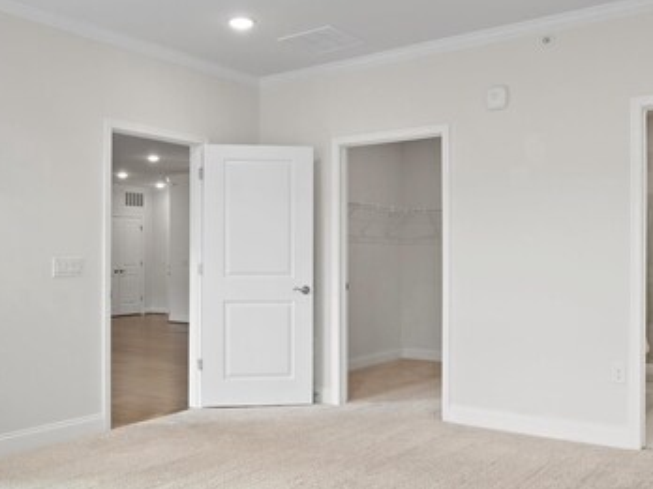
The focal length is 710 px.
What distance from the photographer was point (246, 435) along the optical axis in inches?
173

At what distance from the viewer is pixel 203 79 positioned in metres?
5.36

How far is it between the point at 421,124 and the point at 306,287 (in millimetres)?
1468

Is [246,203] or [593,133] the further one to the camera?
[246,203]

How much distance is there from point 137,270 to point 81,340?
8.60 meters

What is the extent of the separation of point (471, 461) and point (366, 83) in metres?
2.83

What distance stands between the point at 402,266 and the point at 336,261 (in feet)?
8.43

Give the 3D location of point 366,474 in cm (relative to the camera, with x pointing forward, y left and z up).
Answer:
(362, -20, -119)

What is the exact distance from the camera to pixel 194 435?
4.38 metres

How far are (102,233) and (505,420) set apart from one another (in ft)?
9.49

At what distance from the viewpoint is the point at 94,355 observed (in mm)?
4432

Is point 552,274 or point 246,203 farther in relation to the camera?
point 246,203

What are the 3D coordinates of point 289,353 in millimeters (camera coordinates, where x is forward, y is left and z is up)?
(5368, 285, -834)

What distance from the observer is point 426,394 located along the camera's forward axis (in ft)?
18.8

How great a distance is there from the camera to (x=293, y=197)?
5405mm

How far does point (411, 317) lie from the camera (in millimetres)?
7812

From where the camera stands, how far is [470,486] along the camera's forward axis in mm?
3483

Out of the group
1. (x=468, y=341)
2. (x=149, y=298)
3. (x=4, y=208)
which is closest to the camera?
(x=4, y=208)

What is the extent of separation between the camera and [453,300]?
4.90 m

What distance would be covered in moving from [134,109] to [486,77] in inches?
93.6

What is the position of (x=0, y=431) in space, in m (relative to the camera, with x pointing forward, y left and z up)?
(3.87, 1.85, -1.07)

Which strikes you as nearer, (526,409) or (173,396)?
(526,409)

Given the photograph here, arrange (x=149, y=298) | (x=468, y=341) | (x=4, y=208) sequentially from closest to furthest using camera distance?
(x=4, y=208) < (x=468, y=341) < (x=149, y=298)
